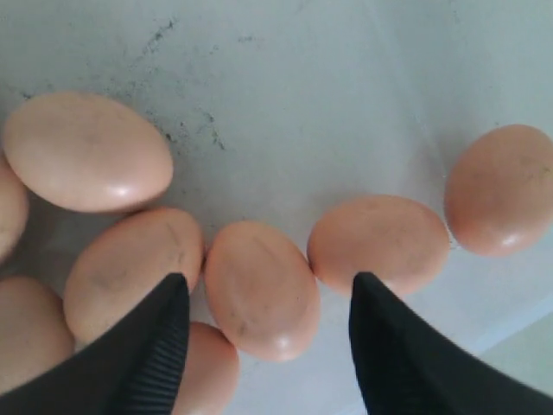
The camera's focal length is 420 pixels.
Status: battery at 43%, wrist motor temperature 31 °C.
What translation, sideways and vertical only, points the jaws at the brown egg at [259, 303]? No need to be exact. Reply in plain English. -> Adjust 0 inches to the left and 1 inch down.
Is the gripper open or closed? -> The gripper is open, with a gap between its two fingers.
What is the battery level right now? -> The battery is at 43%.
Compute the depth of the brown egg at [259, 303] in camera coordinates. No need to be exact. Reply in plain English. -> Maybe 6 inches.
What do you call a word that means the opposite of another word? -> An antonym
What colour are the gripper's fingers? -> The gripper's fingers are black.
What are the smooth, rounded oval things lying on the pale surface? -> They look like eggs.
